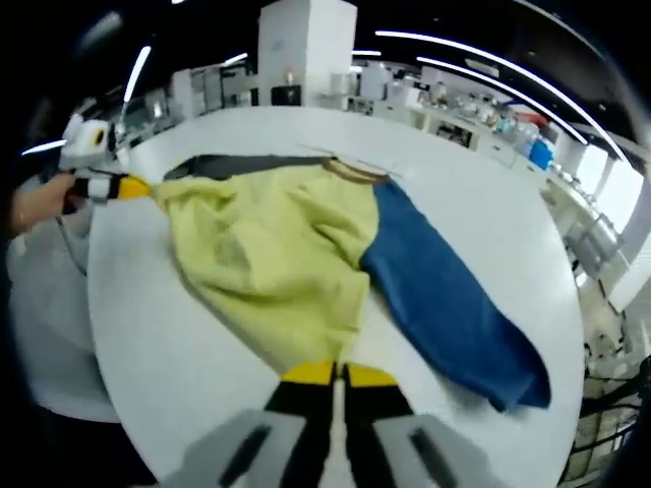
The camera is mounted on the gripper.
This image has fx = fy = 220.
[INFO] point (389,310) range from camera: 197 millimetres
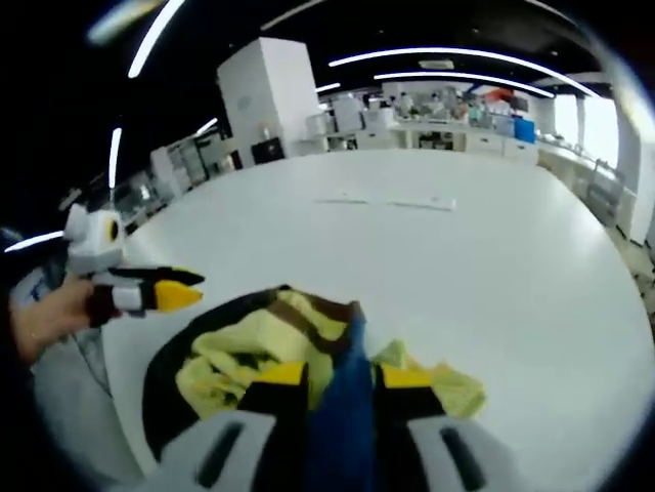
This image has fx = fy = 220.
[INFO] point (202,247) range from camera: 425 millimetres
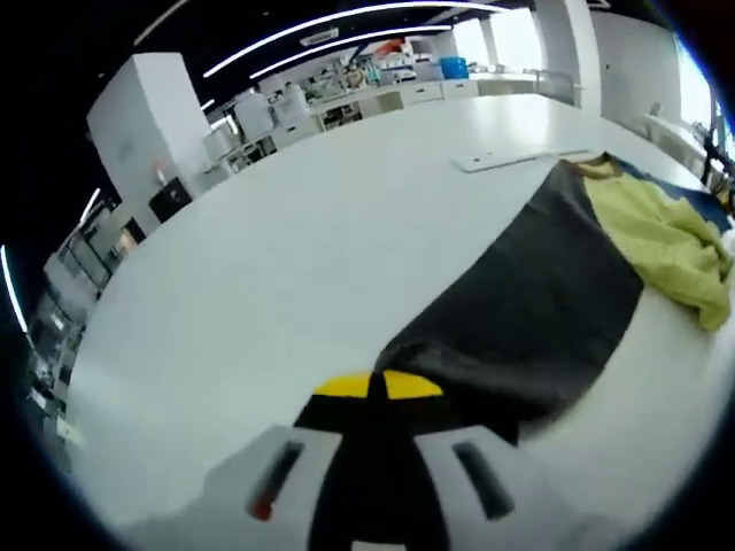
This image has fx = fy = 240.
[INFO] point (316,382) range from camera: 147 millimetres
